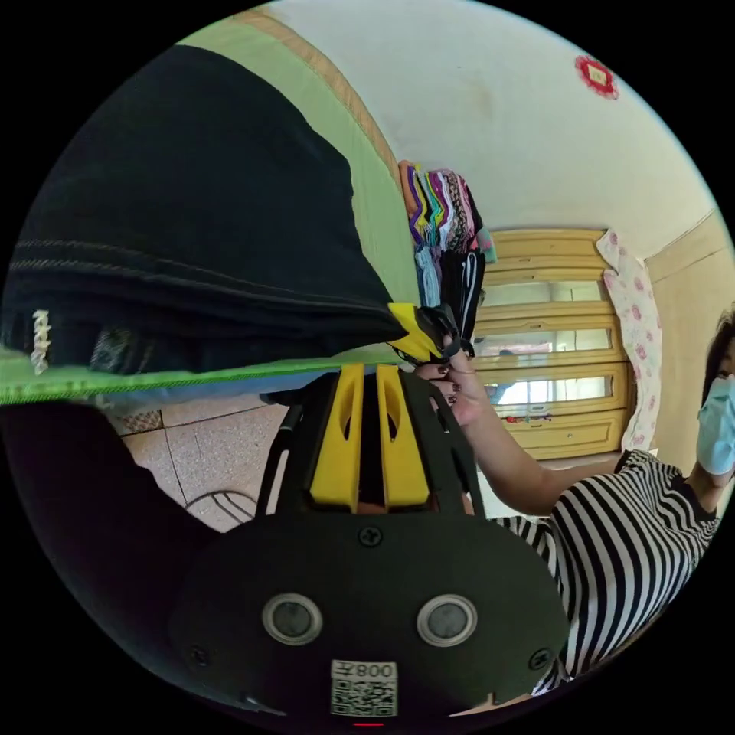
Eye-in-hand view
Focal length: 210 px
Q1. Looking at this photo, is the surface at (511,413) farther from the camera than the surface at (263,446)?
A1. yes

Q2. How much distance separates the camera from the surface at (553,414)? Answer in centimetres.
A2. 150.7

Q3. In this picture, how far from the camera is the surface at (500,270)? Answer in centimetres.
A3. 158.5

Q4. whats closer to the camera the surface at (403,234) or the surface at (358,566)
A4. surface at (358,566)

